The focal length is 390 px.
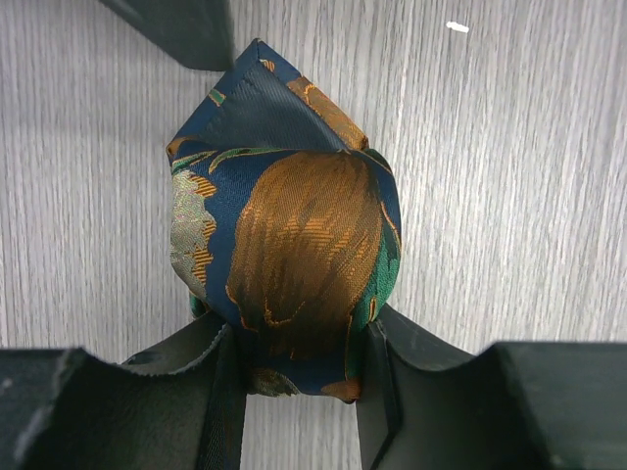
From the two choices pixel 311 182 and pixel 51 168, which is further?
pixel 51 168

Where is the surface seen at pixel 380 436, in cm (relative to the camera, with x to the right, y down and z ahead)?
(1.4, 4.2, 8.0)

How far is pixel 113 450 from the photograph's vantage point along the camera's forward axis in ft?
0.136

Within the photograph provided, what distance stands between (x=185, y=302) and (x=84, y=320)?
47 mm

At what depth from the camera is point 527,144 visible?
15.2 cm

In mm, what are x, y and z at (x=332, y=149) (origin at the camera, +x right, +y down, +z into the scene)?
(7, -32, 142)

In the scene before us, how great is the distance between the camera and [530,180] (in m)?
0.154

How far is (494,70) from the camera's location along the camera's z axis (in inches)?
5.84

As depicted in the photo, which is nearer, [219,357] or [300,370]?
[219,357]

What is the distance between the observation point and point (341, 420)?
0.557 feet

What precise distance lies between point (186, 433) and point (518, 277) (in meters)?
0.145

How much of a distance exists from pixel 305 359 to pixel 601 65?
15.7 centimetres

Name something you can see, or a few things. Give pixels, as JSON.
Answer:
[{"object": "rolled tie", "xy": [294, 245]}]

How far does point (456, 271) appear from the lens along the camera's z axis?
159 millimetres

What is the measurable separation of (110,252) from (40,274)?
0.034m

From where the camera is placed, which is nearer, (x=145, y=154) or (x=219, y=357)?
(x=219, y=357)

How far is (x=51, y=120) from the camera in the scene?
157 mm

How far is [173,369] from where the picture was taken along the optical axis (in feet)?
0.213
